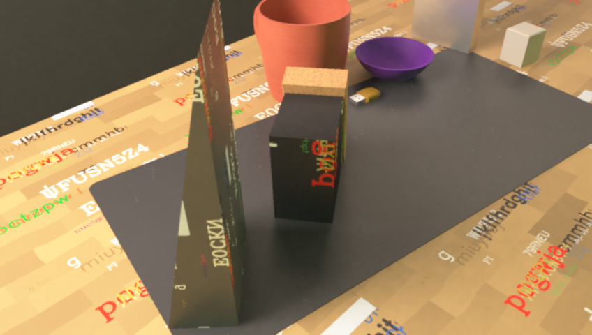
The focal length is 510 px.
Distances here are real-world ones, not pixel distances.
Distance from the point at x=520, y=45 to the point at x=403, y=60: 127 millimeters
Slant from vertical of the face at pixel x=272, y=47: 2°
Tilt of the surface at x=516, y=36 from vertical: 1°
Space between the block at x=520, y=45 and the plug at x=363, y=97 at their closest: 170 millimeters
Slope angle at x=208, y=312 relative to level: 90°
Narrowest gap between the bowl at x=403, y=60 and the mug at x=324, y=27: 20 millimeters
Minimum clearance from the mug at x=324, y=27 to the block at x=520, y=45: 191 millimeters
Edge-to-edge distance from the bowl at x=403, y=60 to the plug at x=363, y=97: 17 millimeters
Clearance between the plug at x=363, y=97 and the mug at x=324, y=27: 14 millimeters
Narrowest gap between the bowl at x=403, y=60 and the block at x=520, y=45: 89 millimeters
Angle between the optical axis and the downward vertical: 52°
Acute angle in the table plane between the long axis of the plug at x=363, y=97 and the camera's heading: 54°
